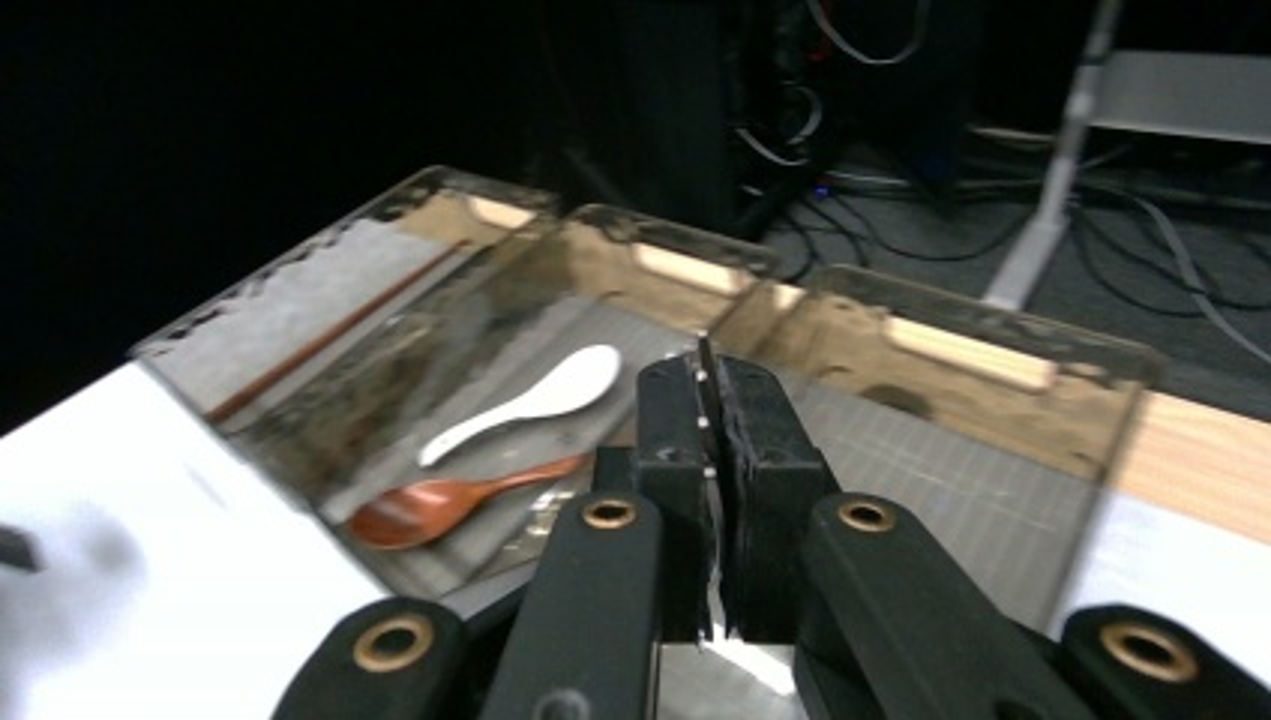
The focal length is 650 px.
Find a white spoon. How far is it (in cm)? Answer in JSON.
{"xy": [580, 379], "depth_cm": 40.8}
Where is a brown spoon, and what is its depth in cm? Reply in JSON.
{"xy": [418, 511], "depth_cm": 35.5}
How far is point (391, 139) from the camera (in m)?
1.134
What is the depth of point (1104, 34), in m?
1.259
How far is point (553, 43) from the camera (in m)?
1.470
